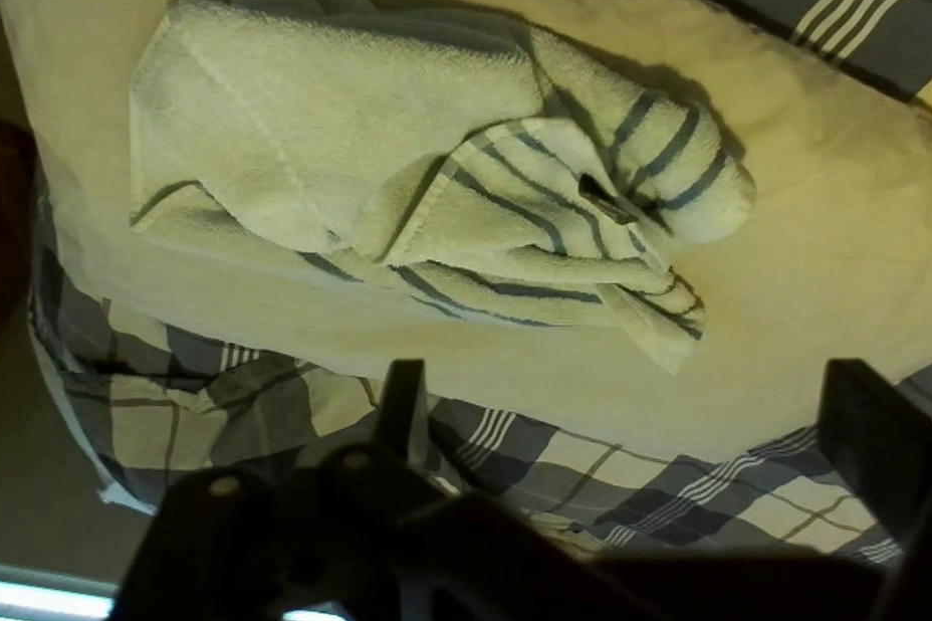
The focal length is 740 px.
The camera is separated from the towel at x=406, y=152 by 37.0 centimetres.
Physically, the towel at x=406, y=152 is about 31.9 centimetres in length.
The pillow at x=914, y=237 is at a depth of 43.2 centimetres.
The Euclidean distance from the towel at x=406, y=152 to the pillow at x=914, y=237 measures 30.0 centimetres.
